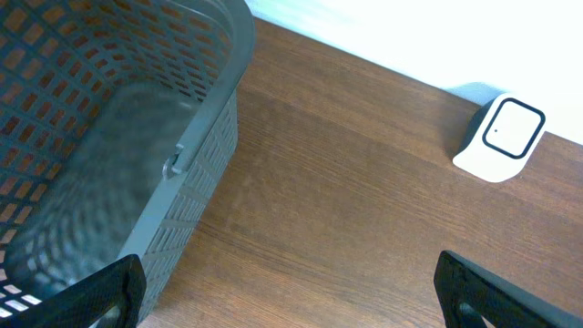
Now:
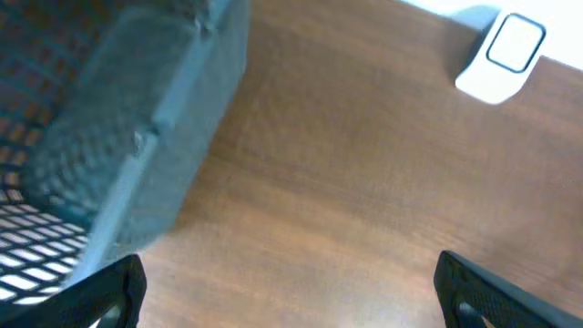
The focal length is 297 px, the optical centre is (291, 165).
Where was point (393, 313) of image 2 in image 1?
out of view
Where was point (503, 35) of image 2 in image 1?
[500, 120]
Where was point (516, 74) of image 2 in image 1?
[515, 159]
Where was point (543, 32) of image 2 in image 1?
[542, 118]
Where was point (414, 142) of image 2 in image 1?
[408, 222]
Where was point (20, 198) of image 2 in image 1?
[4, 277]
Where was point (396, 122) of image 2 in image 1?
[391, 200]
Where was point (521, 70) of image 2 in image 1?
[520, 155]
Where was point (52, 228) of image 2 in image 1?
hidden
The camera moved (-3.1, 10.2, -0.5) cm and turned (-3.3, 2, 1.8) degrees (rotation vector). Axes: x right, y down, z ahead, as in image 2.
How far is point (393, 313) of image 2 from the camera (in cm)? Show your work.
In image 1: out of view, so can't triangulate
Depth ~ 46.5 cm
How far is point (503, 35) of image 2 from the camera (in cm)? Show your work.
In image 1: (500, 120)
Lens distortion: small
Corrected for the turn = (500, 120) rotated by (3.3, -2, -1.8) degrees = (485, 97)
Parallax in y = 97 - 35 = 62 px
Pixels from centre = 97 - 165 = -68 px
Depth = (focal length * move down - pixels from centre * move ahead) / parallax = (297 * 10.2 - (-68) * (-0.5)) / 62 = (3029.4 - 34) / 62 = 2995.4 / 62 = 48.3 cm
